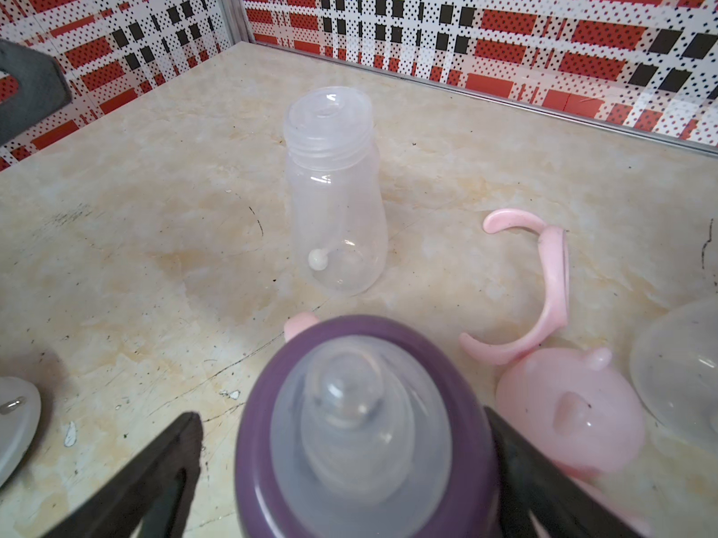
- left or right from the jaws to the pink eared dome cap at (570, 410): right
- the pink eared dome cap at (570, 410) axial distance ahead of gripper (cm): 5.1
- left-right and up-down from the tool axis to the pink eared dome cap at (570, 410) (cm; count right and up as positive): [12.7, -5.0]
